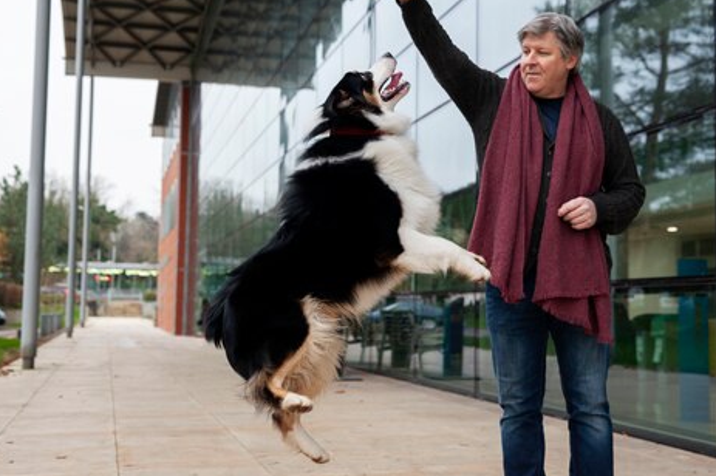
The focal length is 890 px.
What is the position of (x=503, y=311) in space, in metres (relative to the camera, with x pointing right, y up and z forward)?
(0.55, -0.28, 3.36)

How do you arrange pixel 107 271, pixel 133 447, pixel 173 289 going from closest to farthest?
1. pixel 133 447
2. pixel 173 289
3. pixel 107 271

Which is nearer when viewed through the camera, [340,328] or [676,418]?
[340,328]

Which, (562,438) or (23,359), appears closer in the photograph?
(562,438)

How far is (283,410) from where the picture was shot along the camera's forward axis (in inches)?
122

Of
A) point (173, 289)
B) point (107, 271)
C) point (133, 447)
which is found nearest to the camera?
point (133, 447)

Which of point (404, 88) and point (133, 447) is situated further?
point (133, 447)

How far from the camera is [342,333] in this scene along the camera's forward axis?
3.18 meters

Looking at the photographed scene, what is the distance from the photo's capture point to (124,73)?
37.9 m

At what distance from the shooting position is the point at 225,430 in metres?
8.13

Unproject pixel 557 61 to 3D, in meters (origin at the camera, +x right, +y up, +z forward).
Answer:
(0.74, 0.66, 3.26)

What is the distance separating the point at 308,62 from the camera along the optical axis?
18.7 m

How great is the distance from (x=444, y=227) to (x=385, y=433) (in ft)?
15.0

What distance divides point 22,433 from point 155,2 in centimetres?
2565

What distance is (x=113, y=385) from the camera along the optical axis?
42.5 feet

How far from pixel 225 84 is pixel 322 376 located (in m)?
29.3

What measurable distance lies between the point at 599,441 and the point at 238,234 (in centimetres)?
2447

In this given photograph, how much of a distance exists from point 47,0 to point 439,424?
1033 cm

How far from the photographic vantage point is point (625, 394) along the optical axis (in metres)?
8.09

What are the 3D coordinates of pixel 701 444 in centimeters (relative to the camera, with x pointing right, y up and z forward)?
(269, -162, 691)

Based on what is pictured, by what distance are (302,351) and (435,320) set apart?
9.59m

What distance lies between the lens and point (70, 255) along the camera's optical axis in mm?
26520

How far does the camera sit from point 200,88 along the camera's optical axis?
3844cm
